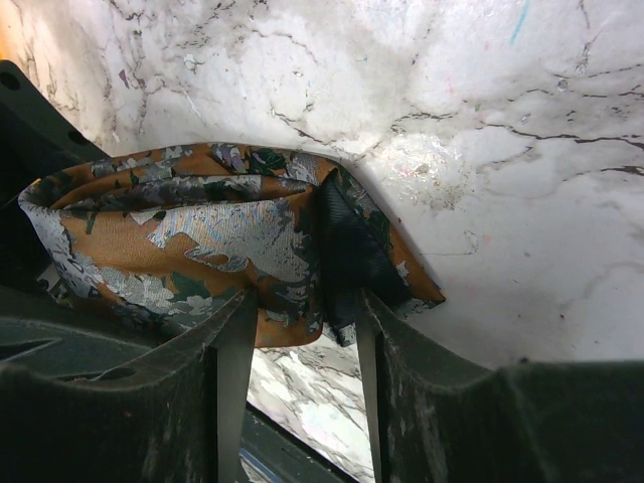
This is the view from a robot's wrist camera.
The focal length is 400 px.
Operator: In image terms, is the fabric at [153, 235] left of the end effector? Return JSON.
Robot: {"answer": true}
